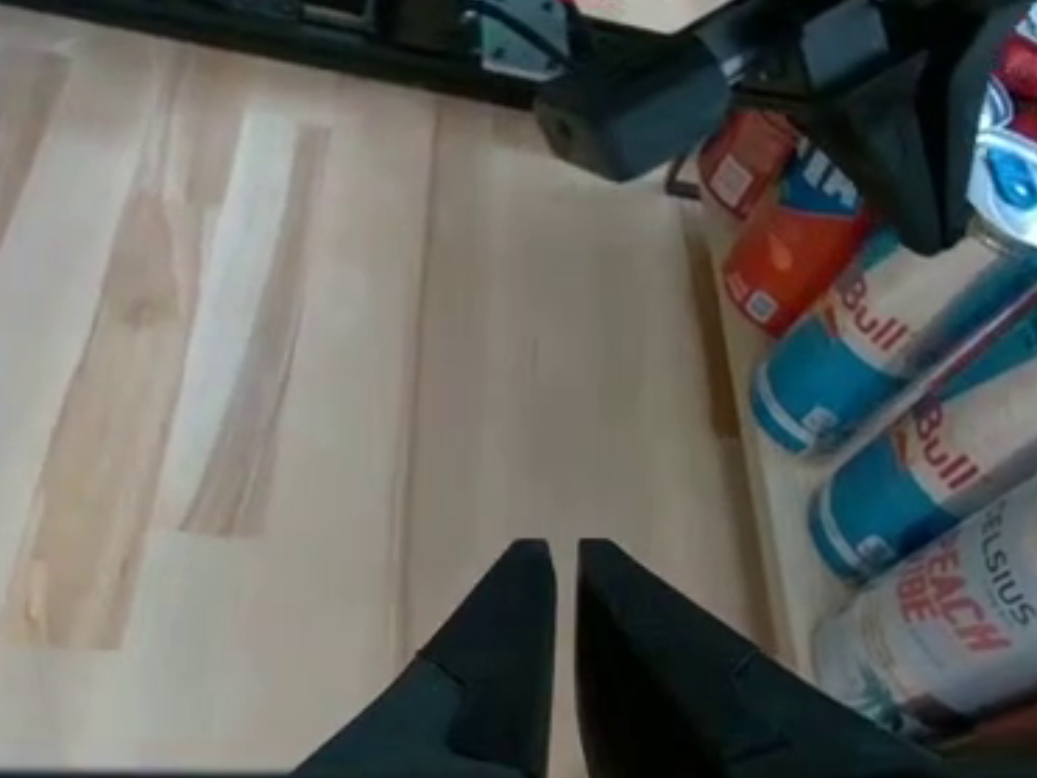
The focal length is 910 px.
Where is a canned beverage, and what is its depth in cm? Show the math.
Location: (907, 302)
Opposite edges: (865, 247), (957, 341)
Apparent span = sqrt((957 - 865)^2 + (341 - 247)^2) = 132 px
Real span: about 4.4 cm
Depth = focal length * real span / apparent span = 910 * 4.4 / 132 = 30.3 cm
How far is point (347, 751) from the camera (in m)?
0.060
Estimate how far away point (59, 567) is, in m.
0.329
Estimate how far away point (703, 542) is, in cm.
39.9
